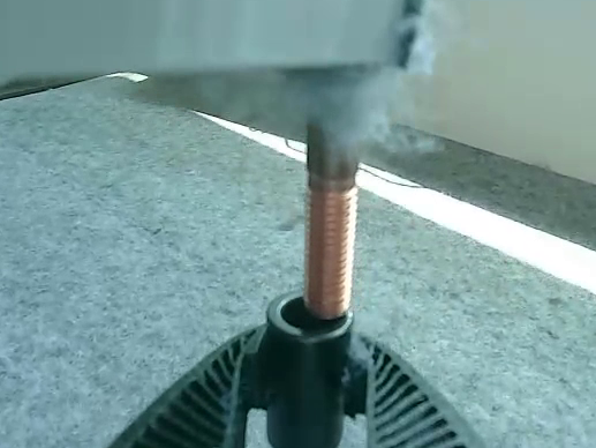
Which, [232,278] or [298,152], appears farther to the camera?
[298,152]

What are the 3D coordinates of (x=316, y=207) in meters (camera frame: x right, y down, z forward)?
(0.004, -0.003, 0.105)

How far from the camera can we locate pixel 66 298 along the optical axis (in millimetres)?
329

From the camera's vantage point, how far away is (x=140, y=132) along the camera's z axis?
546 millimetres

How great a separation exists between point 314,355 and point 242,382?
15mm

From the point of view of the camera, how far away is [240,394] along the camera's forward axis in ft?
0.33

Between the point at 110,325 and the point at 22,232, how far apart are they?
0.14 meters

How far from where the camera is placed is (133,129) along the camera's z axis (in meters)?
0.55

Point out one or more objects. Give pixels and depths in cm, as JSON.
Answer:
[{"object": "upright sleeve", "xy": [302, 397], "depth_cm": 11.1}]

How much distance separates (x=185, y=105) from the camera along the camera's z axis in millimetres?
610

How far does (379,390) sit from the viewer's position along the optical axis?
10.0cm

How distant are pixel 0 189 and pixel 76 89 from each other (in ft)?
0.81

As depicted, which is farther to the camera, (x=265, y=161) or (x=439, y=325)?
(x=265, y=161)

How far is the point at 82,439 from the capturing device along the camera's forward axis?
245mm

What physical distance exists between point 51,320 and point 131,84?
430mm

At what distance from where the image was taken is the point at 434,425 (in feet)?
0.29

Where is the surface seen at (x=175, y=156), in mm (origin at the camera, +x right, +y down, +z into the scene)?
(-113, -62, 495)

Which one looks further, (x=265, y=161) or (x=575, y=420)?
(x=265, y=161)
